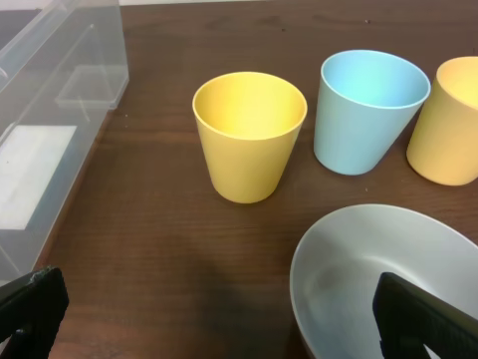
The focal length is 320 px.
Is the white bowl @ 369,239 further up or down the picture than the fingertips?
up
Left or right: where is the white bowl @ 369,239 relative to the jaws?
right
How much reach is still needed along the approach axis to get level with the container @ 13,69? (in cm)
10.5
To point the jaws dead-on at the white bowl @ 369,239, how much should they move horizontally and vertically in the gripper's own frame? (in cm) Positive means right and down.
(10.4, 5.7)
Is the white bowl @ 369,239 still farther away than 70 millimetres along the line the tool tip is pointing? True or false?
true
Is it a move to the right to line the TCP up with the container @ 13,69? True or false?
false
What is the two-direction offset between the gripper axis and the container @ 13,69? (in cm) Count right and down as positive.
(-10.7, -5.3)
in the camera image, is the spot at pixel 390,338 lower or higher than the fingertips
lower
